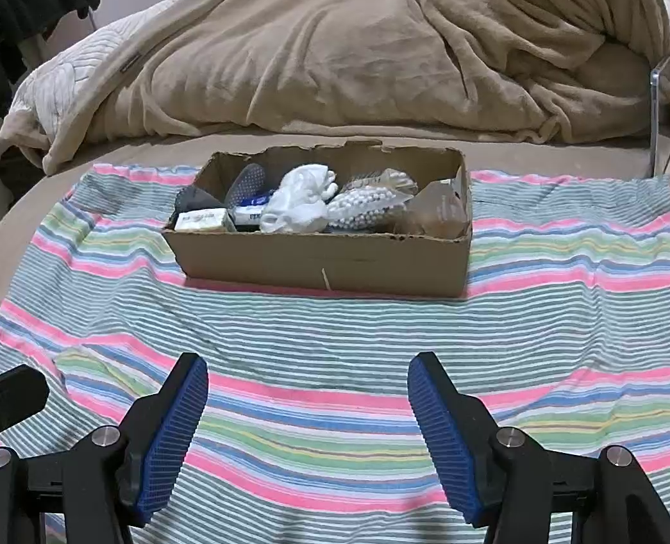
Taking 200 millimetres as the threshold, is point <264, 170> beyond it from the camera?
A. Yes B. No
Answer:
A. Yes
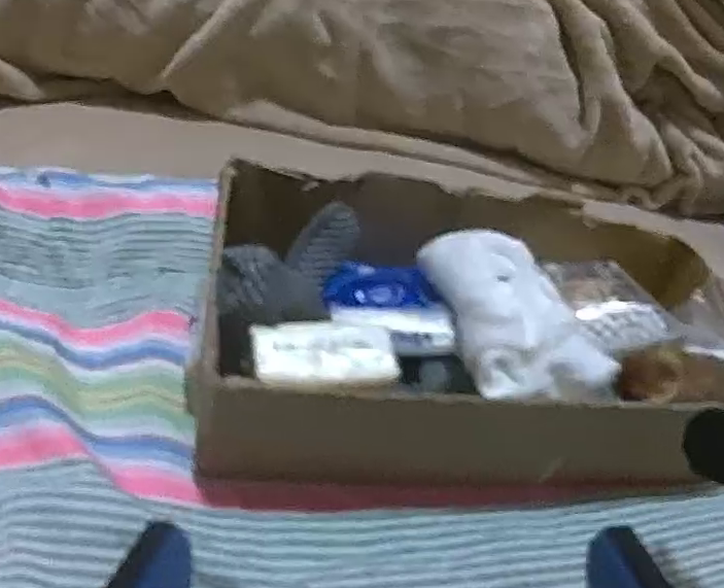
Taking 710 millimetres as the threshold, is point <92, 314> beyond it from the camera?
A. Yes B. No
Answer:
B. No
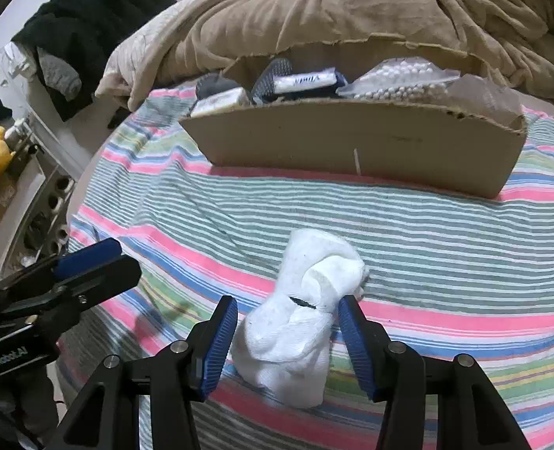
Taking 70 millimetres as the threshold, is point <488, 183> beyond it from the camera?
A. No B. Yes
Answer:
B. Yes
